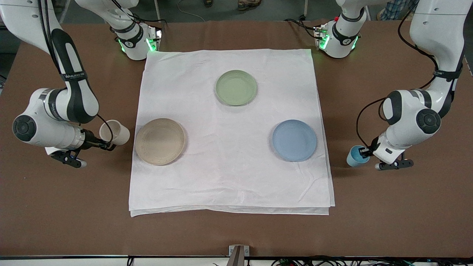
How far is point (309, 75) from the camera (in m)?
1.24
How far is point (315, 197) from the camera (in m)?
1.02
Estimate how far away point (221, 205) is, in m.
1.01
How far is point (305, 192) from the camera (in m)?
1.03
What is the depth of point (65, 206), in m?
1.03
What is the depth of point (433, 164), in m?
1.07
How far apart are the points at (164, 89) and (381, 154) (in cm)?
99.5
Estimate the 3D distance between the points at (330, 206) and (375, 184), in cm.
23.1
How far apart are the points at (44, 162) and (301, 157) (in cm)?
118.6
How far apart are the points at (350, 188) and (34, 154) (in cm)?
145.5
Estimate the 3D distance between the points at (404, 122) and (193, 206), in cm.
82.4
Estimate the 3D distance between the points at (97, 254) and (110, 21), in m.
0.99
